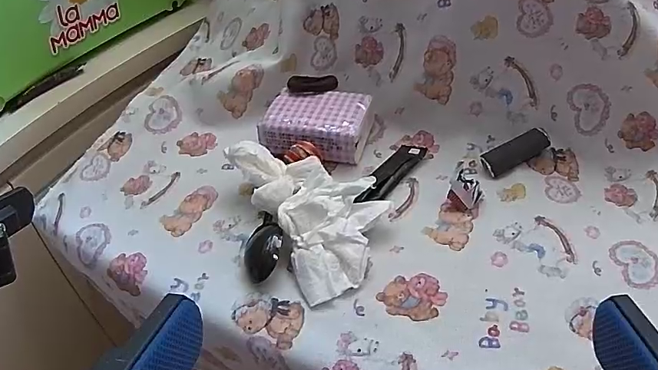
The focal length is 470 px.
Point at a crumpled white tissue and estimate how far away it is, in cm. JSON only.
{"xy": [322, 217], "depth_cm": 25.3}
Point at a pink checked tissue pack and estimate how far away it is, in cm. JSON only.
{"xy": [315, 121], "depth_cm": 31.6}
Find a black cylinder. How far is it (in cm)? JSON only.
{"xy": [515, 150], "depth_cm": 31.2}
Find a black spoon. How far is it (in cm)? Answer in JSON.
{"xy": [266, 250], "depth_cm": 24.1}
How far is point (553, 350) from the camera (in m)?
0.203
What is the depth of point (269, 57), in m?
0.378
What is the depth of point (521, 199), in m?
0.290
